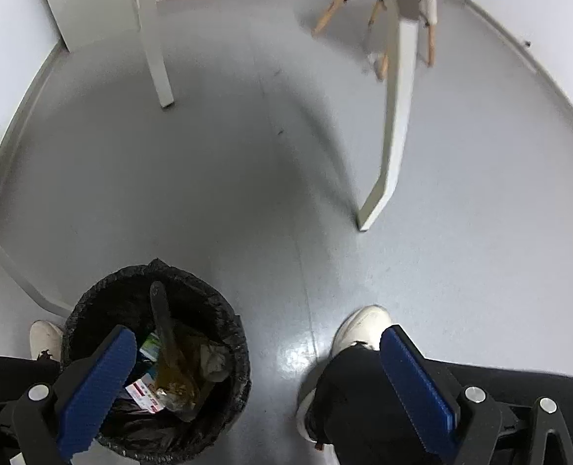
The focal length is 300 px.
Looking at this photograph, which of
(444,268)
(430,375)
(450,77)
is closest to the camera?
(430,375)

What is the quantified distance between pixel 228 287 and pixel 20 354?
1.868 ft

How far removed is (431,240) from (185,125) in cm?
72.2

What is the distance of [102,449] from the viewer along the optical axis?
424 millimetres

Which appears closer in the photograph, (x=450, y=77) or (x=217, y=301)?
(x=217, y=301)

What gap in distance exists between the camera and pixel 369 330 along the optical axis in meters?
0.522

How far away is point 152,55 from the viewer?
628mm

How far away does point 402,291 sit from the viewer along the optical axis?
631 mm

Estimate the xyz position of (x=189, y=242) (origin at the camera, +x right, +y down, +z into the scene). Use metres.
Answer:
(-0.211, 0.022, 0.639)

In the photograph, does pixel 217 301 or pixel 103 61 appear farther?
pixel 103 61

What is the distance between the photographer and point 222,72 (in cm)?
89.9

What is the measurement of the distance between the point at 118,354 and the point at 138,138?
0.826 metres

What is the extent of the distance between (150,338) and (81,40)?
1419 millimetres

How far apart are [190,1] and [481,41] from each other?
174.5 cm

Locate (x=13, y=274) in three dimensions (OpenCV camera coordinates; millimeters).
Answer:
(-397, 57, 303)

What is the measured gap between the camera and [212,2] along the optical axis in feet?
3.875

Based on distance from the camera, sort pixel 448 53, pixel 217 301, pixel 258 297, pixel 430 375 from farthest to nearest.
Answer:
pixel 448 53 > pixel 258 297 > pixel 217 301 > pixel 430 375

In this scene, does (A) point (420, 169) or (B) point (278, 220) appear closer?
(B) point (278, 220)

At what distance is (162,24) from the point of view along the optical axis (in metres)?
1.069

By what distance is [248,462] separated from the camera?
1.497 feet

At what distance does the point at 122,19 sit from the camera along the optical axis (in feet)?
3.209

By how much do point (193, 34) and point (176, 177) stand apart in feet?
2.532

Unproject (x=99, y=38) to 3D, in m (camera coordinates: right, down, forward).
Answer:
(-0.858, -0.947, 1.014)
